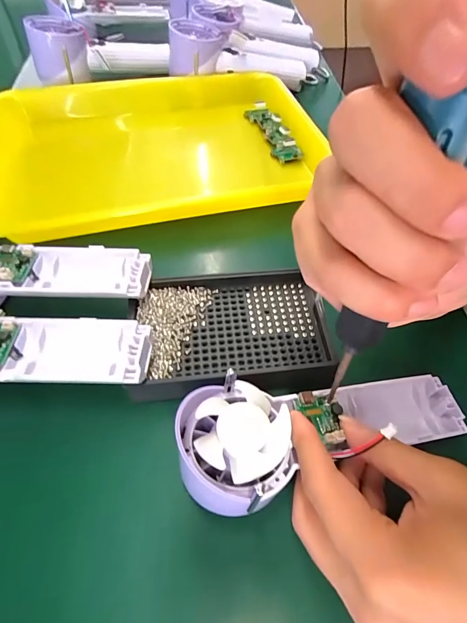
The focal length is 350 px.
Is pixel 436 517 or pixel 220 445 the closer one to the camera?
pixel 436 517

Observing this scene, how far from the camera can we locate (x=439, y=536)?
0.370 ft

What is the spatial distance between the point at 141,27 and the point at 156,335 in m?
0.58

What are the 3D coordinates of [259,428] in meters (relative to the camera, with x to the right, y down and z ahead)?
(0.013, 0.059, 0.167)

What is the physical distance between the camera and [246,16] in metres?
0.56

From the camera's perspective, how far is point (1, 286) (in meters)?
0.24

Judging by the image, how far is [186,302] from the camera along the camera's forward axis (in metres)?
0.26

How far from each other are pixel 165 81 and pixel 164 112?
0.03m

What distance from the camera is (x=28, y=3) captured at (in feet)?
6.78

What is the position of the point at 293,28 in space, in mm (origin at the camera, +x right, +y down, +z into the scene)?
(96, -426, 592)

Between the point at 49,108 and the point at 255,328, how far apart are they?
37.8 cm

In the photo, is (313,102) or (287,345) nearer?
(287,345)

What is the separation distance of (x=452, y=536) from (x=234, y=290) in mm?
205

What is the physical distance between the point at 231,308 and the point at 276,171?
0.21 m

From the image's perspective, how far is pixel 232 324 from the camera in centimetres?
25.4

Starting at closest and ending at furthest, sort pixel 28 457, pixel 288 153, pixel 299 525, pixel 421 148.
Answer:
pixel 421 148
pixel 299 525
pixel 288 153
pixel 28 457

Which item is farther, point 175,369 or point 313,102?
point 313,102

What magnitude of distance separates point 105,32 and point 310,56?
31.4 centimetres

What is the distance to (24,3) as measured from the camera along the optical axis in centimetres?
205.5

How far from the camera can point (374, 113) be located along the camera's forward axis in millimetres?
101

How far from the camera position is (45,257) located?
27.4 cm

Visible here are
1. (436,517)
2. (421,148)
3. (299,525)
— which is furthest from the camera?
(299,525)

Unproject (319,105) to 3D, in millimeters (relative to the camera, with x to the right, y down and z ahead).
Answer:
(129, -295, 546)
